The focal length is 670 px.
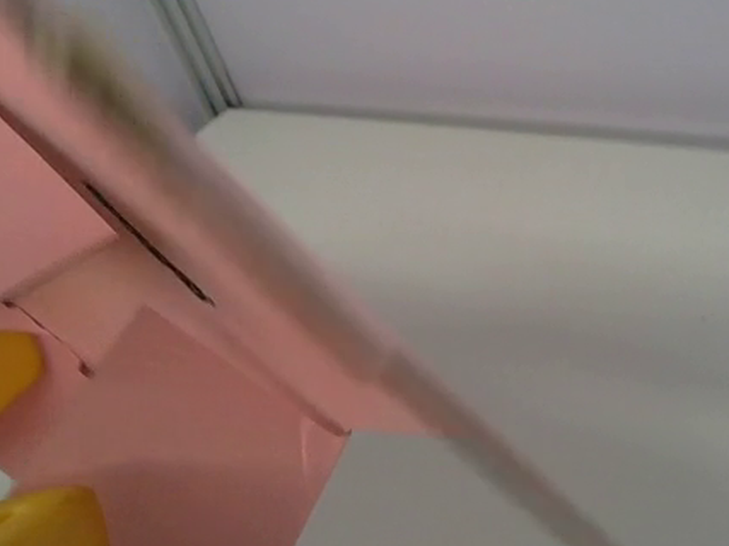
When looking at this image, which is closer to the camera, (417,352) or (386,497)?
(386,497)

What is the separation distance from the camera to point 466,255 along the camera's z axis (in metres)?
0.48

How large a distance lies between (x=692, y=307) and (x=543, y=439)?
0.12 meters

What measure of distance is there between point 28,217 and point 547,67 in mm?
541

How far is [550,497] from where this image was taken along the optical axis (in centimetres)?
31.9

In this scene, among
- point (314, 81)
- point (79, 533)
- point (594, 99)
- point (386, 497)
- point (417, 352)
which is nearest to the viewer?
point (79, 533)

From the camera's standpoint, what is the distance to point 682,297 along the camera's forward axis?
0.39 meters

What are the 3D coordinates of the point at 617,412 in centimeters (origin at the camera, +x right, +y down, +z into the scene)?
(13.5, 7.5, 34.6)

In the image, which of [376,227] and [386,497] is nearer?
[386,497]

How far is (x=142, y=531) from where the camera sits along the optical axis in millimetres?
113

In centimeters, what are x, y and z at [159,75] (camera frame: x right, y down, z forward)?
(-23.2, -22.5, 78.3)

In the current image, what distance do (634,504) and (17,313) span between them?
0.27 metres

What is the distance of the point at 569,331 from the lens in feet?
1.30

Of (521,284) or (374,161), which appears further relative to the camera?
(374,161)

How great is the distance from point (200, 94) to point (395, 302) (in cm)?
48.3

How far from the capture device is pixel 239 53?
0.80 meters

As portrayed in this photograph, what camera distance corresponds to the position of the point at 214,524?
4.64 inches

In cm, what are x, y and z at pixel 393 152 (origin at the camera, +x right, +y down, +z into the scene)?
(2.8, -11.3, 62.6)

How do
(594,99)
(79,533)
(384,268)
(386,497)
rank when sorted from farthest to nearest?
(594,99) → (384,268) → (386,497) → (79,533)

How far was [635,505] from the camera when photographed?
0.30 meters

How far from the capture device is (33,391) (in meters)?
0.24

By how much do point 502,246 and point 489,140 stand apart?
6.06 inches

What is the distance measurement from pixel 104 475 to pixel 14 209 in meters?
0.04
